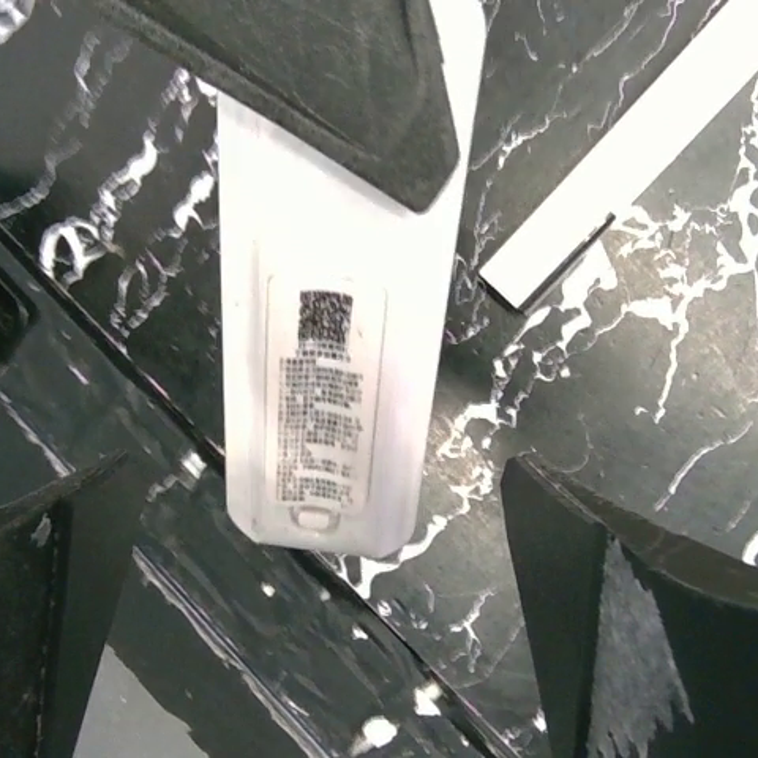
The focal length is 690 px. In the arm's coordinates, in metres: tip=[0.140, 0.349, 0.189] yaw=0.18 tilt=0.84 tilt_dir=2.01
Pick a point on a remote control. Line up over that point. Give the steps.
Remote control: at (326, 394)
Spot straight below the gripper: (324, 463)
Offset right in the image ~ 0.002 m
Offset up in the image ~ 0.016 m
Image right, in the arm's axes = (cos(yaw), sin(yaw)) = (cos(0.18), sin(0.18)) = (0.984, 0.179)
Image up, in the arm's axes = (-sin(yaw), cos(yaw)) = (-0.179, 0.984)
Move = offset right * image right + offset up * image up = 0.002 * (0.984, 0.179) + 0.016 * (-0.179, 0.984) = (-0.001, 0.016) m
New position = tip + move = (0.140, 0.349) + (-0.001, 0.016) = (0.139, 0.365) m
Length of the move = sqrt((-0.001)**2 + 0.016**2) = 0.016 m
Lined up before moving (within 0.02 m)? 0.016 < 0.02, so yes
